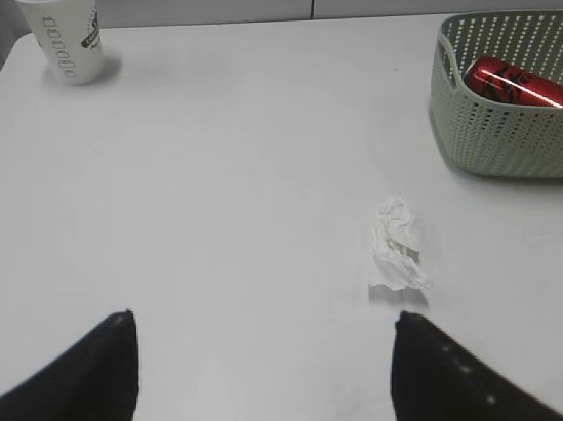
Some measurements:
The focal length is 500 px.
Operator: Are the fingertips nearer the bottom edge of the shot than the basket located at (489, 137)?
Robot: yes
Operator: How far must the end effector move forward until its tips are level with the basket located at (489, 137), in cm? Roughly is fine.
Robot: 36
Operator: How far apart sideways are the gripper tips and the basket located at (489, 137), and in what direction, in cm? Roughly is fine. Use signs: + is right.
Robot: 21
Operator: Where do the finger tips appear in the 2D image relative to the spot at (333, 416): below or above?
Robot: above
